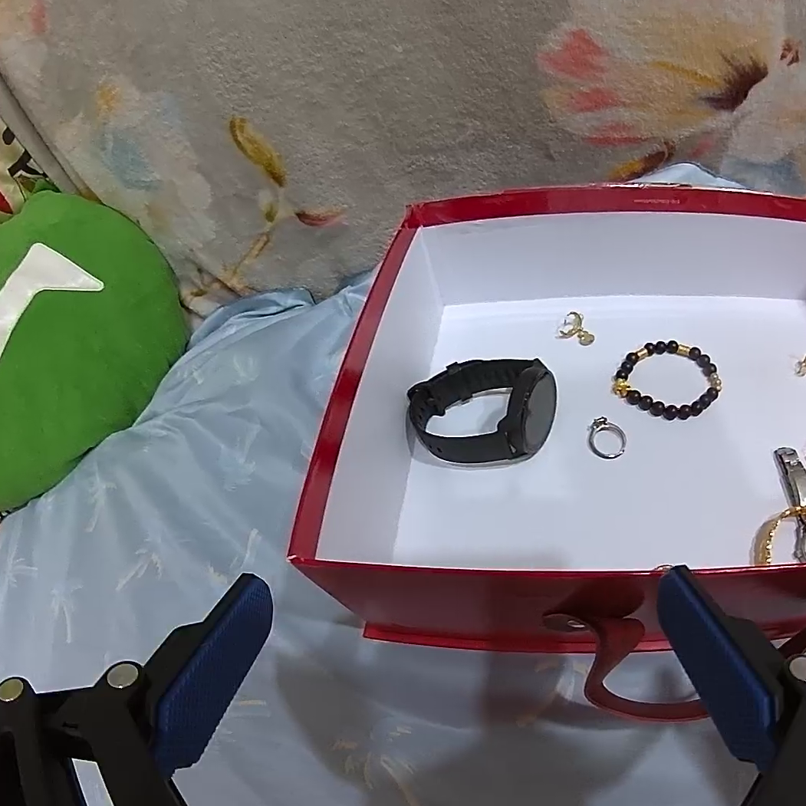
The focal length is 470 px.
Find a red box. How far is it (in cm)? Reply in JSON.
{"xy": [441, 554], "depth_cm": 23.3}
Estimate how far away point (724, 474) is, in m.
0.226
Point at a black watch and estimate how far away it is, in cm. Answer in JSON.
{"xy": [521, 432], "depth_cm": 23.4}
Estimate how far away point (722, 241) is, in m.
0.266
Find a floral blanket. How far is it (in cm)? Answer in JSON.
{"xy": [261, 100], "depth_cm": 25.4}
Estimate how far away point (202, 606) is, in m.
0.231
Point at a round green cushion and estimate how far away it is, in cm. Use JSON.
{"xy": [83, 363], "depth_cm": 32.5}
